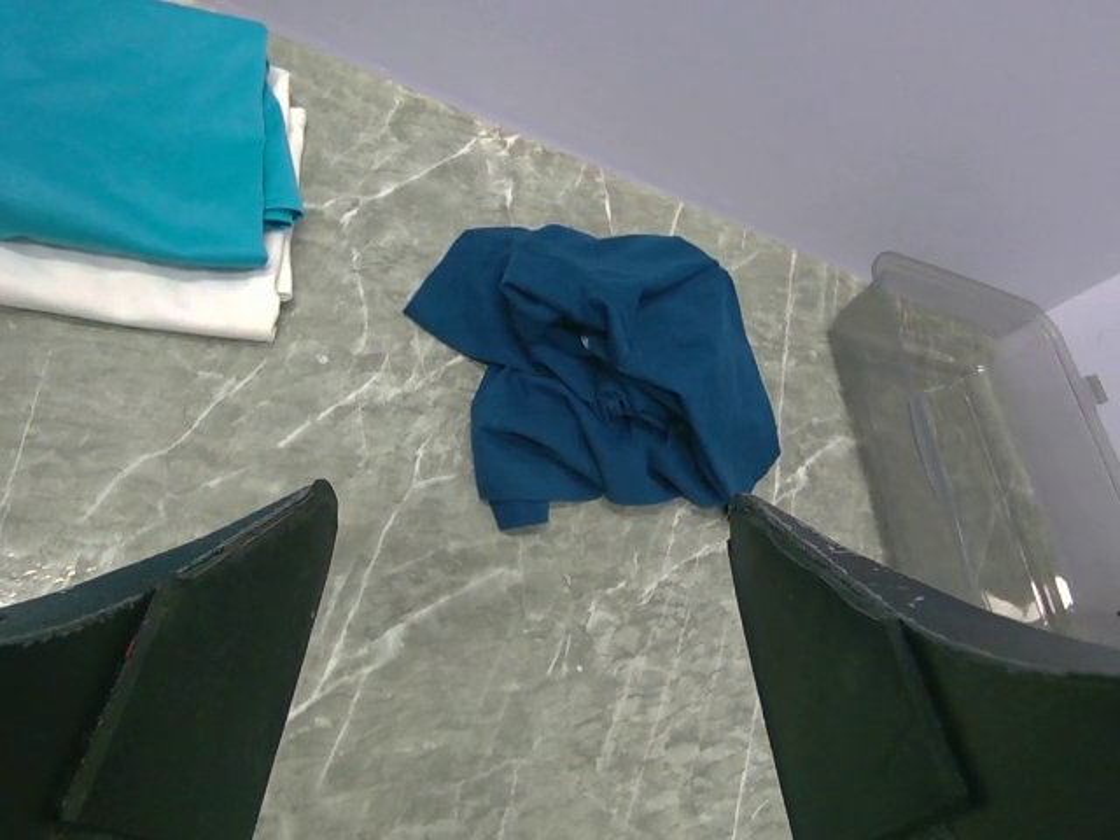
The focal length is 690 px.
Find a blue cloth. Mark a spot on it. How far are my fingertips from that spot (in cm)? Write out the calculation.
Where the fingertips would meet: at (530, 506), depth ≈ 14.9 cm
Blue cloth: at (623, 394), depth ≈ 46.5 cm
Forward = object depth − fingertip depth = 46.5 − 14.9 = 31.6 cm
Right of the fingertips ≈ 5.1 cm
Down from the fingertips ≈ -3.8 cm
Straight-line distance = √(forward² + right² + down²) = √(31.6² + 5.1² + (-3.8)²) = 32.2 cm
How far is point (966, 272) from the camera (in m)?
0.774
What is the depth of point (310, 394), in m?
0.425
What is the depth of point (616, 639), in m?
0.454
